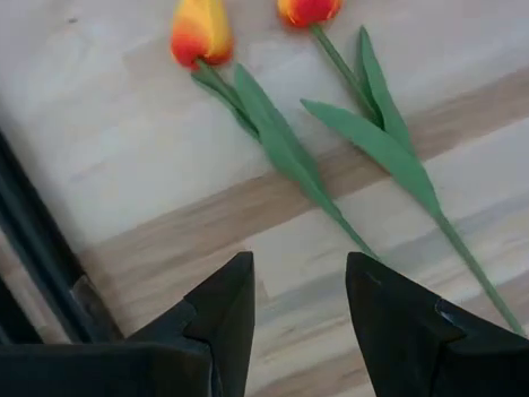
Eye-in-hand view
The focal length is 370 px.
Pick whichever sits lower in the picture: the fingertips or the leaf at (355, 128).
the fingertips
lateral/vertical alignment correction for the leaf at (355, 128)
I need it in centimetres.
3.9cm to the right, 2.6cm up
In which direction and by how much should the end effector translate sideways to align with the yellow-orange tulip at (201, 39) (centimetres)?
4.4cm to the left
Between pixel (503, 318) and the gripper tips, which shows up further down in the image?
pixel (503, 318)
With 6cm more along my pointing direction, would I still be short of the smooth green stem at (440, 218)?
yes
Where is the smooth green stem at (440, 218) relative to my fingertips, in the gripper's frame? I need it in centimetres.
9.9cm to the right, 3.1cm down, 11.9cm forward
